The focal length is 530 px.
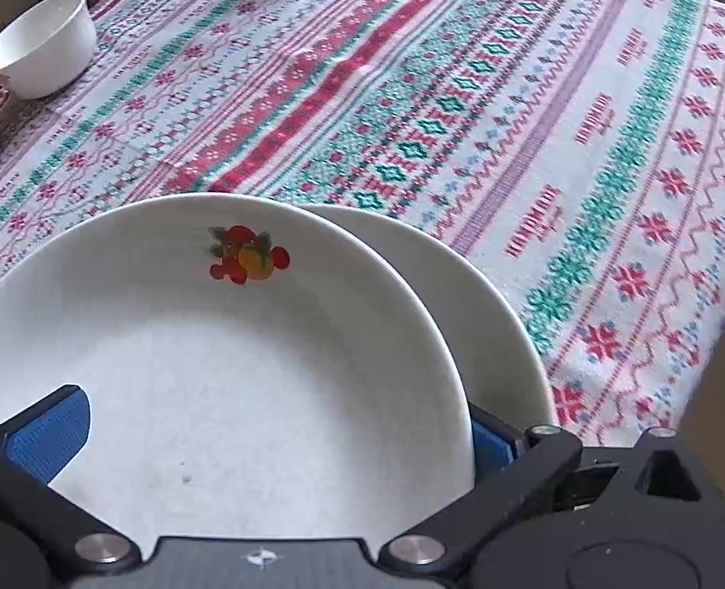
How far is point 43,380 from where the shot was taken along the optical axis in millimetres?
152

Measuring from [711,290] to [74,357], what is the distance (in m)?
0.24

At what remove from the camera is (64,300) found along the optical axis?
0.16 m

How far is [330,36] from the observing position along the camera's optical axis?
304 mm

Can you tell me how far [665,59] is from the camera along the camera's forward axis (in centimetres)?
24.1

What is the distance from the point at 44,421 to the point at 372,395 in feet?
0.27

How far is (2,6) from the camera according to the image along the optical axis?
127.3 centimetres

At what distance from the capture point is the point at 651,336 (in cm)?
17.5

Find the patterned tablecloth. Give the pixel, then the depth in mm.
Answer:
[423, 82], 265 mm

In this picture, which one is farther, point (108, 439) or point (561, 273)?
point (561, 273)

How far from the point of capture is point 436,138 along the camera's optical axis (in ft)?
0.80

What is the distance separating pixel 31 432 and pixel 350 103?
0.23m

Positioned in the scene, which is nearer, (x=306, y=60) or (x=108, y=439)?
(x=108, y=439)

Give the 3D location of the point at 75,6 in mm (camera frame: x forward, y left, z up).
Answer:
(348, 231, 244)

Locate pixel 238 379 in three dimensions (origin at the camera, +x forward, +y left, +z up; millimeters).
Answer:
(158, 37, -26)

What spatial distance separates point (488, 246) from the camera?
0.687 ft

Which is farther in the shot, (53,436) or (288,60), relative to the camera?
(288,60)

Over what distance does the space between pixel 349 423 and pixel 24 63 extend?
356 mm
